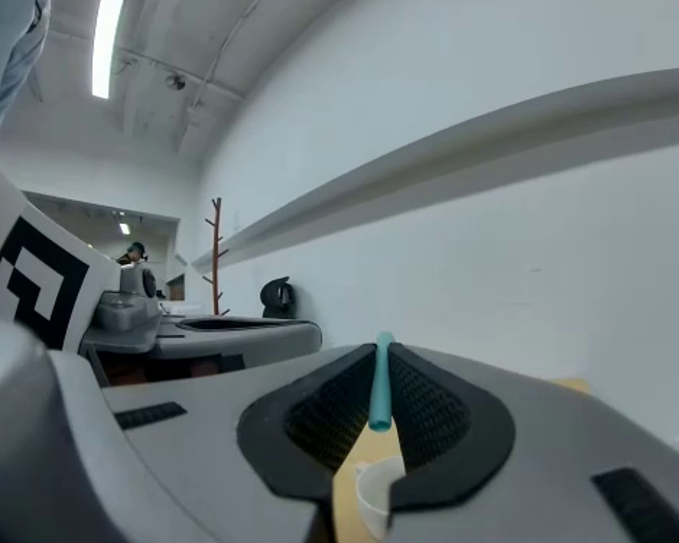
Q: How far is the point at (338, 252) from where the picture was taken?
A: 98.3 centimeters.
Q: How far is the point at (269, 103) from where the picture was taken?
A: 133.3 centimeters.
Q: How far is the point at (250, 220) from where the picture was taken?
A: 132.3 centimeters.
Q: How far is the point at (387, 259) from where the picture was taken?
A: 79.9 centimeters.
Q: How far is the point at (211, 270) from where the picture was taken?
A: 238.4 centimeters.
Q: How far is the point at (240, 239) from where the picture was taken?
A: 164.0 centimeters.
